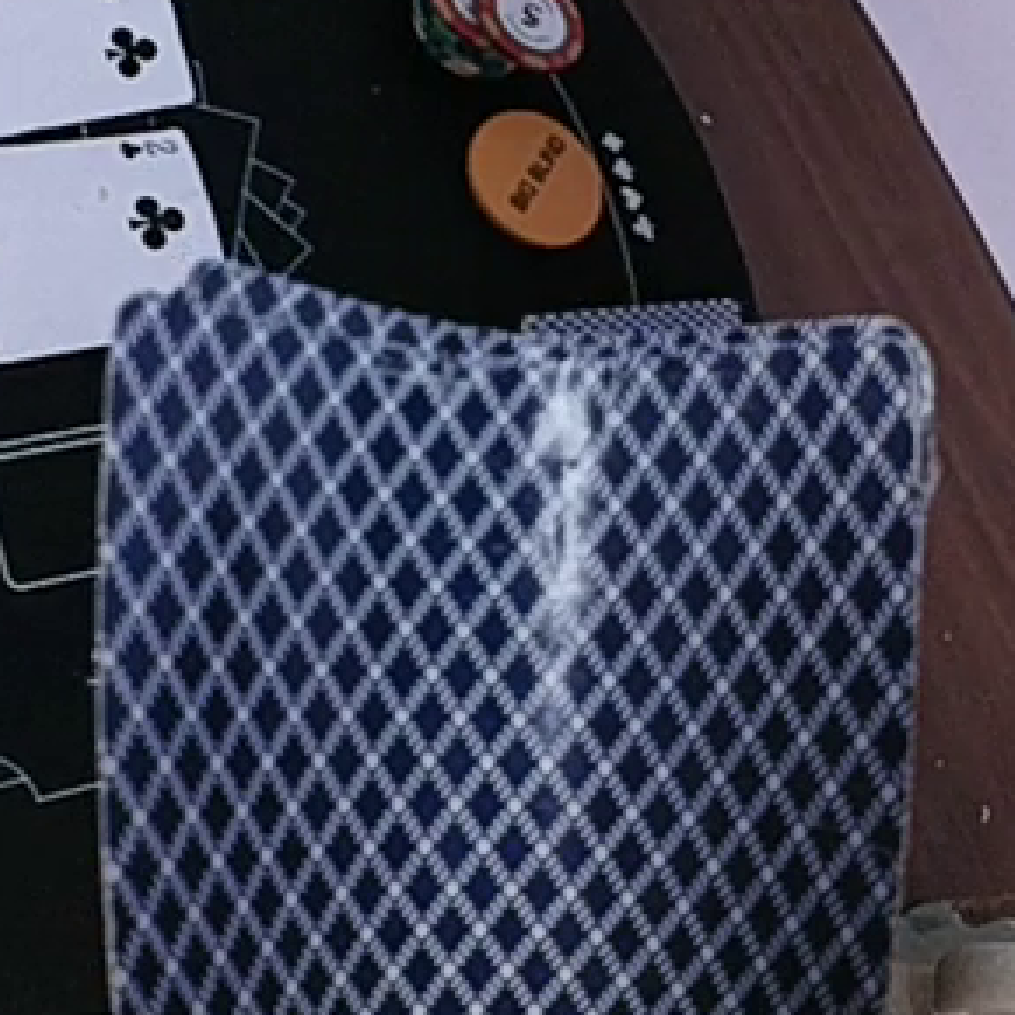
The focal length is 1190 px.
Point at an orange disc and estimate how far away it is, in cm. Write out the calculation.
Pixel: (537, 183)
Edges: (482, 126), (588, 233)
Size in pixels = √((588 - 482)² + (233 - 126)²) = 151 px
True size ≈ 4.8 cm
Depth = focal length × true size / size in pixels = 1190 × 4.8 / 151 = 37.8 cm
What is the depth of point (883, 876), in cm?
6.9
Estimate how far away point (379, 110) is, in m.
0.359
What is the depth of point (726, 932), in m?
0.068
